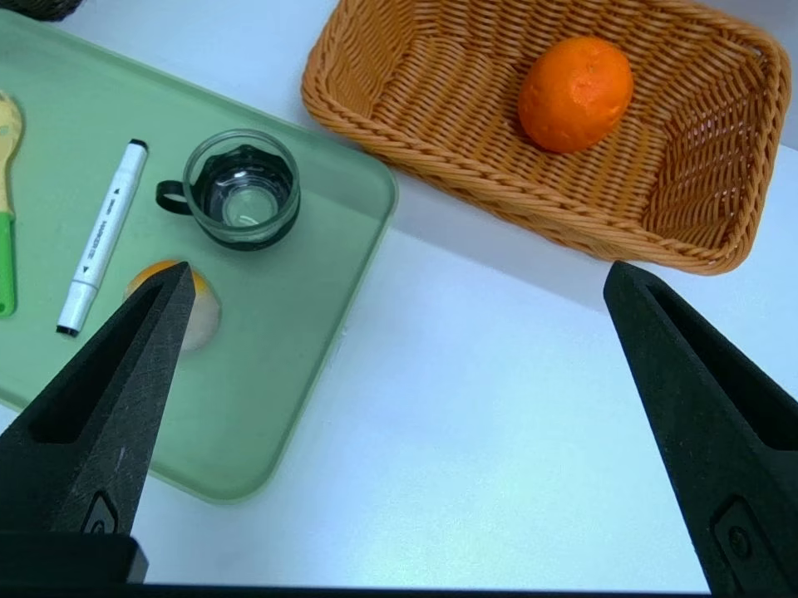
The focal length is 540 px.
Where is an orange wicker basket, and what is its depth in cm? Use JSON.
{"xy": [651, 198], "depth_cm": 40.9}
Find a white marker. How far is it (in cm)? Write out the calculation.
Location: (90, 272)
Opposite edges: (66, 333), (141, 140)
Span in pixels = √((141 − 66)² + (333 − 140)²) = 207 px
Real span ≈ 15.1 cm
Depth = focal length × real span / span in pixels = 540 × 15.1 / 207 = 39.4 cm
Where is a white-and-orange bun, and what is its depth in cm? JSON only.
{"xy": [208, 321], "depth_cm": 35.5}
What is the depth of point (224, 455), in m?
0.35
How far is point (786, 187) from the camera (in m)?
0.44
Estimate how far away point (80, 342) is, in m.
0.37
